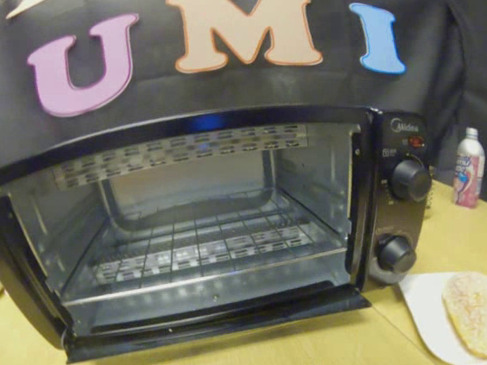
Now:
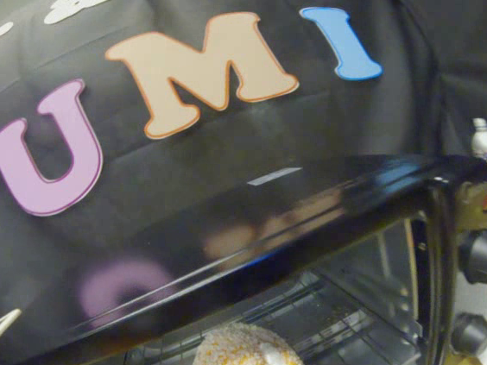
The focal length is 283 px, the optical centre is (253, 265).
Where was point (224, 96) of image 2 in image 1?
[253, 53]
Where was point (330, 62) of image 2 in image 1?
[358, 51]
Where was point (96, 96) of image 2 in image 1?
[144, 29]
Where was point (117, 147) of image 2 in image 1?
[146, 71]
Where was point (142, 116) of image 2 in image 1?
[177, 52]
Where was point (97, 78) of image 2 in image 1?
[151, 15]
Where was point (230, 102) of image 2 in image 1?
[257, 59]
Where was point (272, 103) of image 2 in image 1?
[293, 69]
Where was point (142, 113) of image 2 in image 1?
[178, 50]
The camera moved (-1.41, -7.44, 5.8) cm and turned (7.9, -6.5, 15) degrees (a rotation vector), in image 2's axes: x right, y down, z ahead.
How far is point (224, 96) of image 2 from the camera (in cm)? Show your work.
In image 1: (253, 53)
Lens distortion: too large to triangulate
Depth by eye ≈ 46.9 cm
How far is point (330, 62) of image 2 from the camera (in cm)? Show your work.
In image 1: (358, 51)
Lens distortion: too large to triangulate
Depth by eye ≈ 47.2 cm
